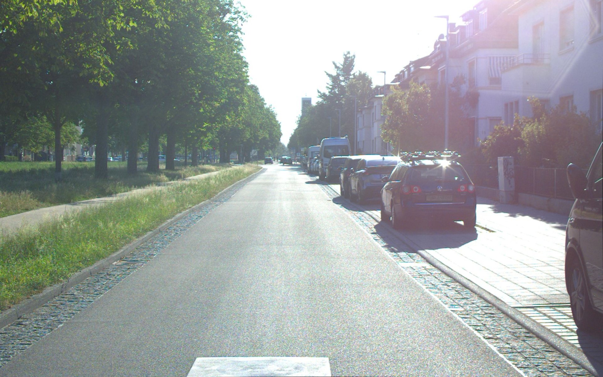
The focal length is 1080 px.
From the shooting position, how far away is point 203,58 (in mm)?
51714

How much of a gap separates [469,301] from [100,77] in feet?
93.8

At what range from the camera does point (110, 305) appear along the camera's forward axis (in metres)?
11.7

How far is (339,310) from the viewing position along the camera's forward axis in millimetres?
11169

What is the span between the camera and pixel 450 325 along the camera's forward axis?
1030cm

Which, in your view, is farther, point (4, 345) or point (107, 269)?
point (107, 269)

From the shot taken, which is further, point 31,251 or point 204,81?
point 204,81

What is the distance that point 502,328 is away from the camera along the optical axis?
10.2 metres

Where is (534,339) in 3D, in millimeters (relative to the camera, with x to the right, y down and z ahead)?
(2129, 1390, 9741)

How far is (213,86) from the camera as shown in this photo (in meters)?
63.8

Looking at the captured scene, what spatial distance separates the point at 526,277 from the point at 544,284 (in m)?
0.85

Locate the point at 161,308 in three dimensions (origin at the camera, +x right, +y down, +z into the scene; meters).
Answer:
(-1.46, 1.31, 11.38)

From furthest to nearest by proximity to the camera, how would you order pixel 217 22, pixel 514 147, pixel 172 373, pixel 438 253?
pixel 217 22 > pixel 514 147 > pixel 438 253 > pixel 172 373

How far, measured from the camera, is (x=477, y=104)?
57387 millimetres

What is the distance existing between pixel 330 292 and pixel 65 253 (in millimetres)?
4489

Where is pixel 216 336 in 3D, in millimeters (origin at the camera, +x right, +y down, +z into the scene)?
(-728, 1315, 9419)

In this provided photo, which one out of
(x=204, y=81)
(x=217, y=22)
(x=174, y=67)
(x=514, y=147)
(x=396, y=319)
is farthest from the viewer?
(x=204, y=81)

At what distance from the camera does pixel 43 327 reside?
1025cm

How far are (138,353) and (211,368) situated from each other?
36.6 inches

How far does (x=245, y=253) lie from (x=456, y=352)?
9.23m

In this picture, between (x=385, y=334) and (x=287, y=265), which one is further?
(x=287, y=265)

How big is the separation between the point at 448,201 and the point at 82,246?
29.7 ft

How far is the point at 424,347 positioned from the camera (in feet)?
29.3
